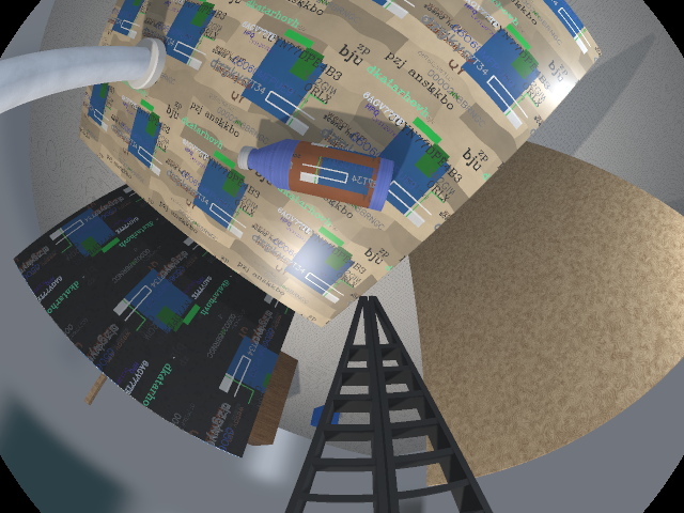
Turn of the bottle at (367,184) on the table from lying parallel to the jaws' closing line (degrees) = 12
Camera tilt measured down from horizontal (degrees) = 56
